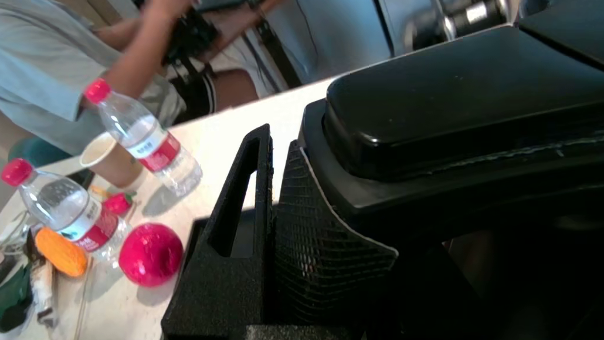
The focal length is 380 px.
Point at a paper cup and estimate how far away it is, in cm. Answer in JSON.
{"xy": [109, 161], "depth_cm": 63.9}
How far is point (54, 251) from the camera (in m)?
0.599
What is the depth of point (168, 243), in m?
0.483
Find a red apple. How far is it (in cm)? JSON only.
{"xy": [151, 255], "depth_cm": 46.5}
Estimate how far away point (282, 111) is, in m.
0.621
